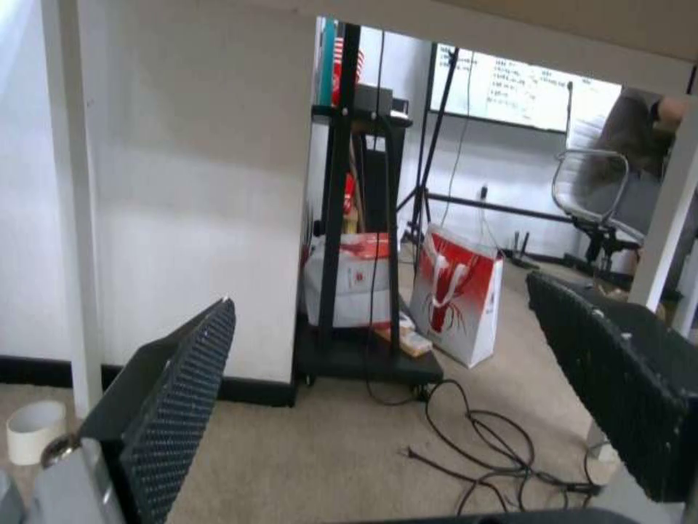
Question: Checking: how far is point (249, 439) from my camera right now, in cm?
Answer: 76.7 cm

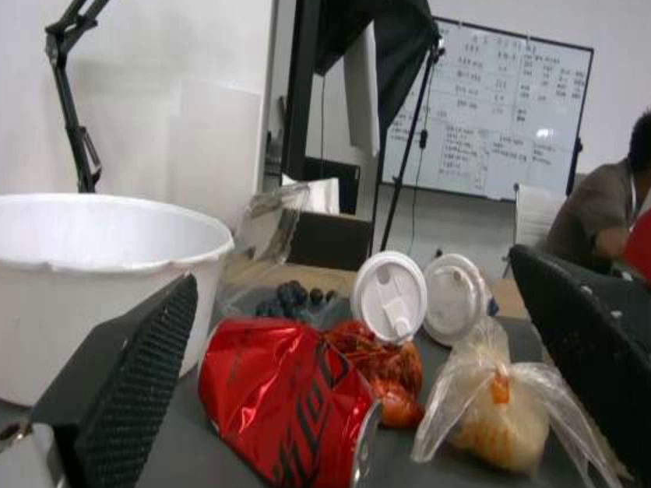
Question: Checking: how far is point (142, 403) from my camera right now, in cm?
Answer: 8.2 cm

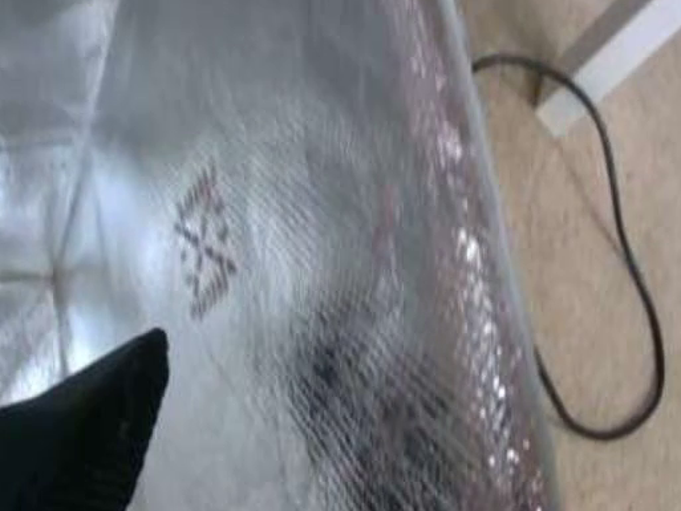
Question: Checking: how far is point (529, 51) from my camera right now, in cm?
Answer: 59.8 cm

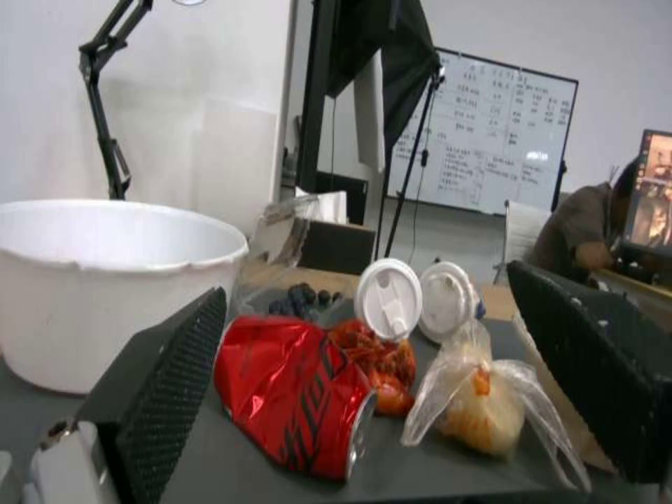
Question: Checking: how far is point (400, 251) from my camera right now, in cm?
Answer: 296.2 cm

